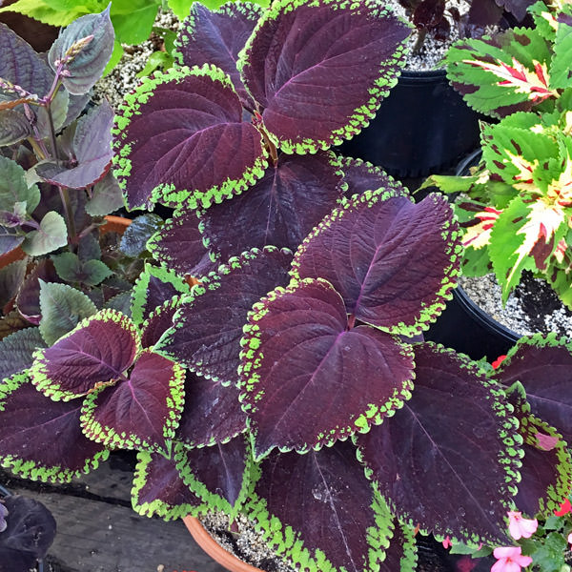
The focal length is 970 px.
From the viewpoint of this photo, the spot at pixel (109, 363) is 0.676m away.
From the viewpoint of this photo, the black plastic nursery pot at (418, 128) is 1.049m away.
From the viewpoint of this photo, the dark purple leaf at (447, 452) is 0.590m away.
